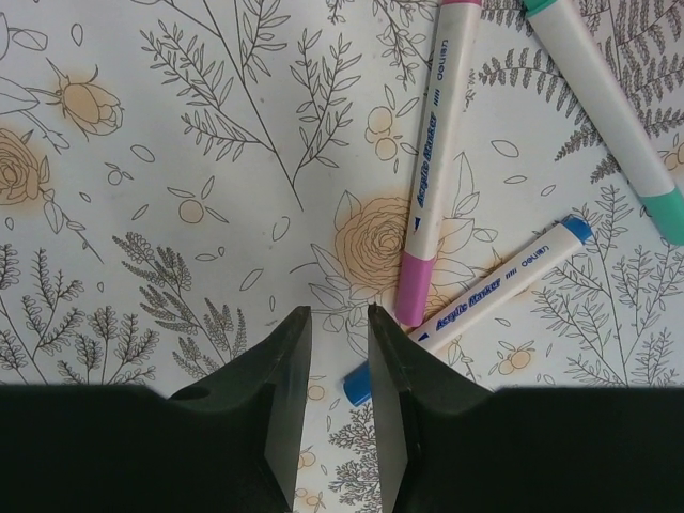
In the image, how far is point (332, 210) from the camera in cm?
16.1

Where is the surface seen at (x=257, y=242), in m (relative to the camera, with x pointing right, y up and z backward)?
(-0.033, 0.007, -0.163)

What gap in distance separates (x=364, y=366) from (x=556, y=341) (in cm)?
9.1

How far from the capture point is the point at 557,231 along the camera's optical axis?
0.554 feet

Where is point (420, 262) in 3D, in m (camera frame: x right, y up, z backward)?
(0.030, 0.000, -0.163)

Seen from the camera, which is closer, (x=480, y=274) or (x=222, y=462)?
(x=222, y=462)

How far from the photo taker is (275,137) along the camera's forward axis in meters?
0.149

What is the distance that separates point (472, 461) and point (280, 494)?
54 mm

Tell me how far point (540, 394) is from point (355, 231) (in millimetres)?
134

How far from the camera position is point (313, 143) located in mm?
151

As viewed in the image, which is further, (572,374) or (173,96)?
(572,374)

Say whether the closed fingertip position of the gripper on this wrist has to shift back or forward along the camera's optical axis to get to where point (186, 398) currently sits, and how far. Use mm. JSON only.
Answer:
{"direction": "back", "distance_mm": 77}

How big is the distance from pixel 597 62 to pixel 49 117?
0.186m

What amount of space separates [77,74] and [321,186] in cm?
8.8

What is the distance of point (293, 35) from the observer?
0.137 meters

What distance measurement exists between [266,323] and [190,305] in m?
0.032

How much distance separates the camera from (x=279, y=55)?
139 millimetres

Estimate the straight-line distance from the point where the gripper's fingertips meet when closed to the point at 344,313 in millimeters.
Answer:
30

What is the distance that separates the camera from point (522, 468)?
0.101 feet

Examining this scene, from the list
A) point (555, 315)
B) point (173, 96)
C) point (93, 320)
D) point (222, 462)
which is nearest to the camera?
point (222, 462)

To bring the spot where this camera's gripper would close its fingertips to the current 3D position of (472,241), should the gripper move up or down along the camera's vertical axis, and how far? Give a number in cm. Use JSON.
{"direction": "up", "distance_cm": 2.7}

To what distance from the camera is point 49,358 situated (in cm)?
17.4

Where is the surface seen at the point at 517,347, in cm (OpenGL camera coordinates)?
(8.2, -4.1, -19.6)

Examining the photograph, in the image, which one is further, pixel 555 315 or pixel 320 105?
pixel 555 315

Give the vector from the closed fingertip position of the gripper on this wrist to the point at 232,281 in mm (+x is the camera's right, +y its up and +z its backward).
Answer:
(-43, 11, -19)

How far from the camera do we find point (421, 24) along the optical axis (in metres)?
0.140

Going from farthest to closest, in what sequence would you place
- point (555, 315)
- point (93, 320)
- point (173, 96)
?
point (555, 315) → point (93, 320) → point (173, 96)
